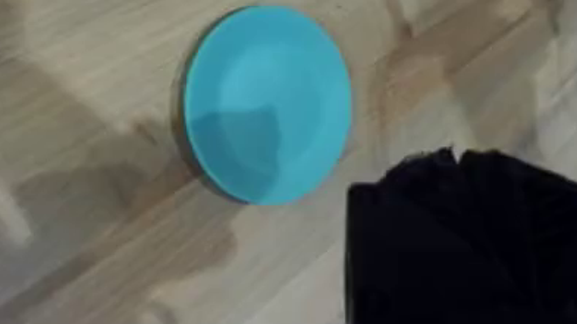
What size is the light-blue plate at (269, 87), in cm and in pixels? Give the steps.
Actual size ≈ 11.4 cm
Opposite edges: (267, 6), (267, 203)
Size in the image = 203 - 6 = 197 px
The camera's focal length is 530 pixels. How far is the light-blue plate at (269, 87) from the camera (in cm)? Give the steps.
Depth = focal length * actual size / size in the image = 530 * 11.4 / 197 = 30.7 cm
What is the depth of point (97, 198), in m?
0.26
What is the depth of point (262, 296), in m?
0.32
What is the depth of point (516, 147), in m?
0.50
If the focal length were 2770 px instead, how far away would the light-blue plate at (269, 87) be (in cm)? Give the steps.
Depth = focal length * actual size / size in the image = 2770 * 11.4 / 197 = 160.3 cm
